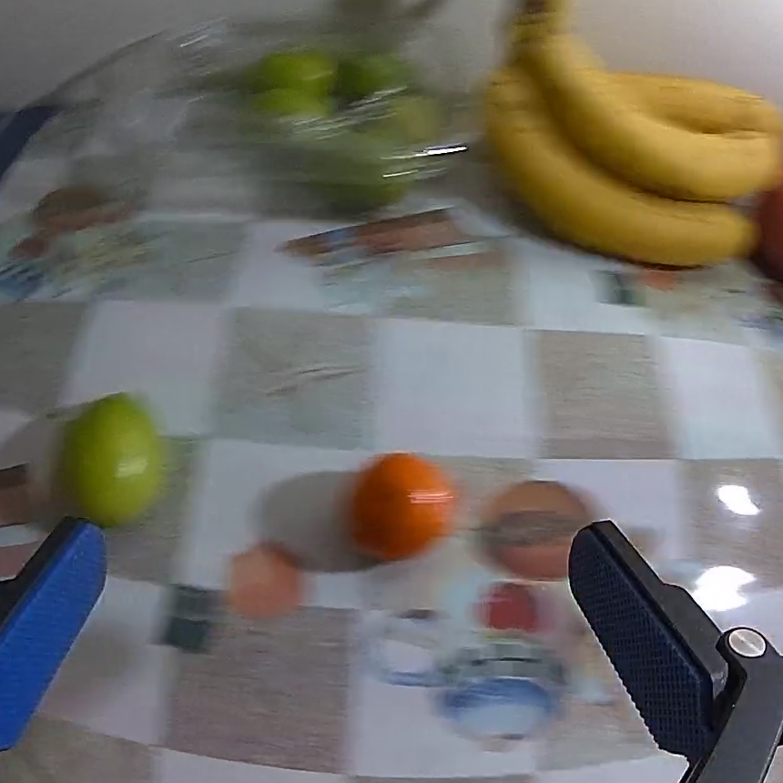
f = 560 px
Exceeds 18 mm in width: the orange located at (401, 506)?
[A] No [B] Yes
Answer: [B] Yes
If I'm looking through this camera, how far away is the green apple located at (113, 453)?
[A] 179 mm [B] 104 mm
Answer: [A] 179 mm
